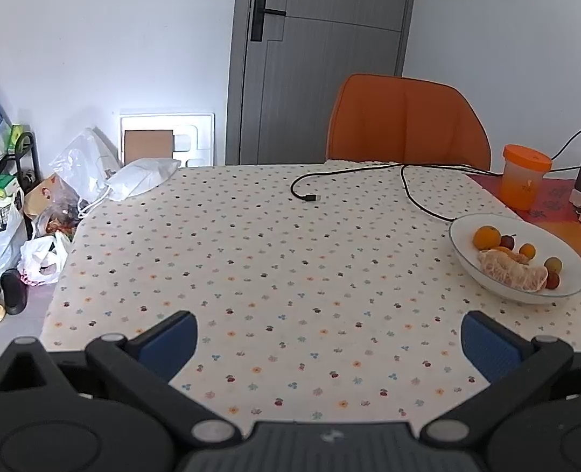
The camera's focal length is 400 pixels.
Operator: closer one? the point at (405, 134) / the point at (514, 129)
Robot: It's the point at (405, 134).
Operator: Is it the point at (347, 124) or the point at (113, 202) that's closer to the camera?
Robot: The point at (113, 202) is closer to the camera.
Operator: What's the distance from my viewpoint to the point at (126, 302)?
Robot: Close to 38.9 cm.
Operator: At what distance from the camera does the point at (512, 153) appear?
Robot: Close to 64.6 cm.
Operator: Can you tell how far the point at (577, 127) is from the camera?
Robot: Maybe 92.4 cm.
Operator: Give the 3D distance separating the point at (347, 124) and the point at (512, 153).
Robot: Best guess: 40.3 cm.
